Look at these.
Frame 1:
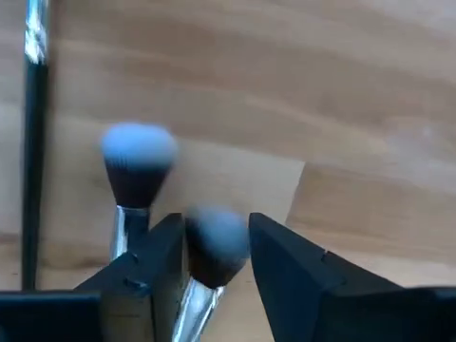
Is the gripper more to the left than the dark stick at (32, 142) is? nope
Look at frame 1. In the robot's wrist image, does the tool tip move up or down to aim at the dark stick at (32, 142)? up
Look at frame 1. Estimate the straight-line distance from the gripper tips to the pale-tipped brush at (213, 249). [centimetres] 0.9
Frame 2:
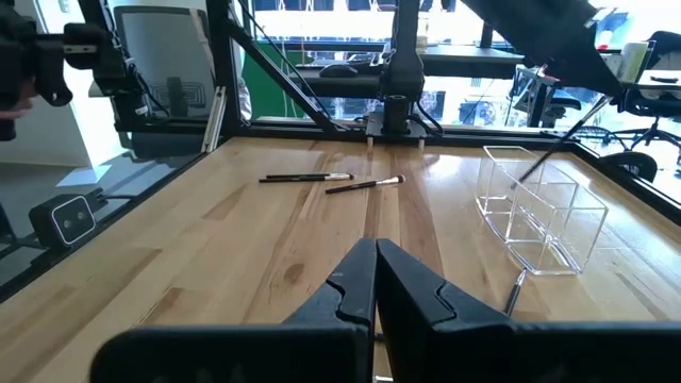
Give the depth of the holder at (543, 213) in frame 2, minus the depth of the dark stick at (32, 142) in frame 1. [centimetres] 36.9
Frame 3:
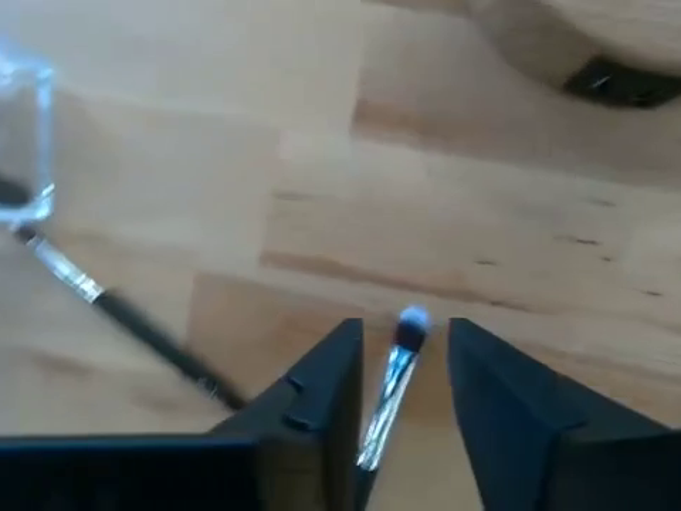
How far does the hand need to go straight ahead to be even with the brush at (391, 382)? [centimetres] 3.2
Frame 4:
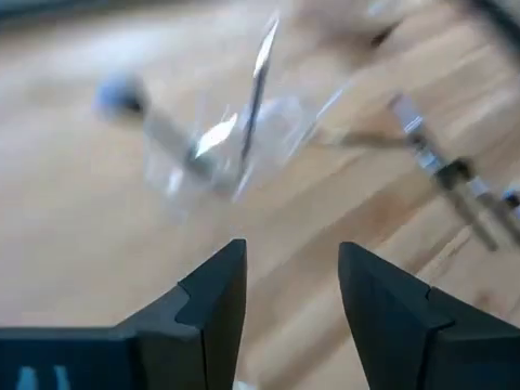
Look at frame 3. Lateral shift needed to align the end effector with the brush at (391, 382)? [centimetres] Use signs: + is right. -0.3
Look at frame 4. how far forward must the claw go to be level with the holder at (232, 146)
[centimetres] 24.8
